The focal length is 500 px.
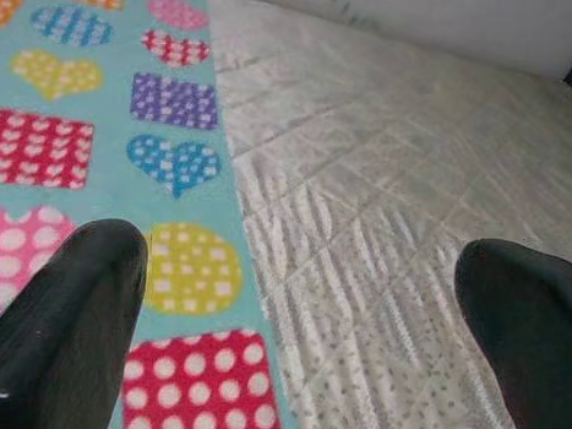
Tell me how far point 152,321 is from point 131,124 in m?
0.333

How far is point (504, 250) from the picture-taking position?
0.091 metres

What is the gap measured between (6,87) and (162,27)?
14.51 inches

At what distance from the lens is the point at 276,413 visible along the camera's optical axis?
1.451ft

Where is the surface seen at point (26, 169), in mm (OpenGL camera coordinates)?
(-299, 51, -567)

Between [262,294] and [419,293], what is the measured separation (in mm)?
214

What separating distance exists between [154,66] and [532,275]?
0.838m

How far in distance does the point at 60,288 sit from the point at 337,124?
867 millimetres

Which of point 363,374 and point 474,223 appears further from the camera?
point 474,223

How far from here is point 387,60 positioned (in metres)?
1.261

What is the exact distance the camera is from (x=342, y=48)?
1218mm

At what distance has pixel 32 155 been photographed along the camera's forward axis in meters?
0.586

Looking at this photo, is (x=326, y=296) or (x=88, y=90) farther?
(x=88, y=90)

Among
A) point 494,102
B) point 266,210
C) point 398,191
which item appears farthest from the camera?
point 494,102

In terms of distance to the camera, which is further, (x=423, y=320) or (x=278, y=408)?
(x=423, y=320)

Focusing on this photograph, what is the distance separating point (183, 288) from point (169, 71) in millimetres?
463

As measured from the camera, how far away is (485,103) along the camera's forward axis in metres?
1.267

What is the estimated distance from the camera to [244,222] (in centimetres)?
62.7

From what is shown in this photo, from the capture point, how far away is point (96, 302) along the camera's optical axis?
7.4 cm

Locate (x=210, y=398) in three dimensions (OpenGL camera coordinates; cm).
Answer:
(-6.7, -16.3, -43.5)

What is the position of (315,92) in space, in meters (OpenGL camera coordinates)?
(0.058, 0.238, -0.982)

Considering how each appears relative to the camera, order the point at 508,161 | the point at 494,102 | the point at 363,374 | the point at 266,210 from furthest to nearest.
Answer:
the point at 494,102, the point at 508,161, the point at 266,210, the point at 363,374

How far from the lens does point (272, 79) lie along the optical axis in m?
0.960
